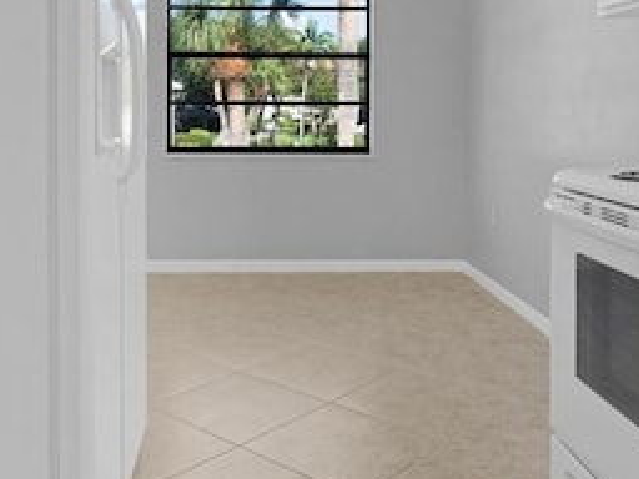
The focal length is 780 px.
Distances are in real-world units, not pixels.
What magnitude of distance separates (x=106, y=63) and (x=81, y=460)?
82 centimetres

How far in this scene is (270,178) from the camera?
17.7 ft

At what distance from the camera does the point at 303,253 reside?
5494 mm

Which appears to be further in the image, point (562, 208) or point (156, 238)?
point (156, 238)

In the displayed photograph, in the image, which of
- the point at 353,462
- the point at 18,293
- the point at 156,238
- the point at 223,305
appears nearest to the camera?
the point at 18,293

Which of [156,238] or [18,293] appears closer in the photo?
[18,293]

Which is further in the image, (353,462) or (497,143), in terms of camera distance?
(497,143)

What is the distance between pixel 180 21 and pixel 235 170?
111 centimetres

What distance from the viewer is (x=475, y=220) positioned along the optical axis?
5.27 m

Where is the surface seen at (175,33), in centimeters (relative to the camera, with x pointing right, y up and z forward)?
(-100, 143, 522)

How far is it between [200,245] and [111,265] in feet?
11.8

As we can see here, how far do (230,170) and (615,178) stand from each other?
12.5 ft

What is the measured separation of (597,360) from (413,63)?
3814mm

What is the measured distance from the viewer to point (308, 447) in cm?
266

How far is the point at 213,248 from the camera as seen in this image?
5.43 meters

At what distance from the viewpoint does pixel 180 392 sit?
314 centimetres

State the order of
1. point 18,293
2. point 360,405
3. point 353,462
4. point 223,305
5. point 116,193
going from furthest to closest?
1. point 223,305
2. point 360,405
3. point 353,462
4. point 116,193
5. point 18,293

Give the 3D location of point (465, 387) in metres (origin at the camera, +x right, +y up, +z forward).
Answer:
(0.57, -0.57, 3.26)

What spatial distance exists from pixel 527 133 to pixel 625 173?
2.43 metres

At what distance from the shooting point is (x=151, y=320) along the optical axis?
420cm

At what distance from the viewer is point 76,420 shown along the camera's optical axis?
1.57 meters

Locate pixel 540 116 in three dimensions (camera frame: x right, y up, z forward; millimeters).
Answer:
(1143, 656, 4101)

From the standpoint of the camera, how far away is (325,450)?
264 centimetres
